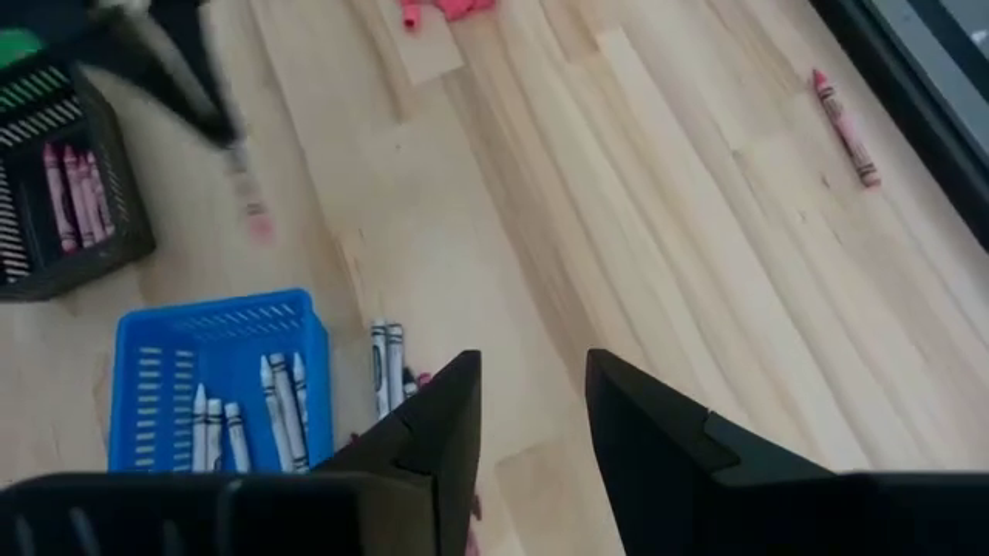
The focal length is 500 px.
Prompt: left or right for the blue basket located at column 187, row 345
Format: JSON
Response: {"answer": "left"}

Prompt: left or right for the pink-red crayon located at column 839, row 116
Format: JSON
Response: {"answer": "right"}

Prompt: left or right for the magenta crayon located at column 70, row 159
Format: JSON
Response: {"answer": "left"}

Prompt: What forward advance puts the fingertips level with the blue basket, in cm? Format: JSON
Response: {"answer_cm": 18.2}

